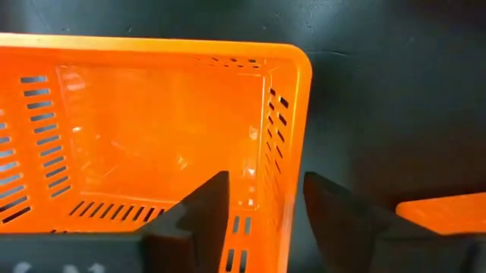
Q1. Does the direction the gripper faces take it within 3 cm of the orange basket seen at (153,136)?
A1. Nope.

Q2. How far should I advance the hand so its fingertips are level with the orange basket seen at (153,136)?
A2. About 2.0 in, forward only.

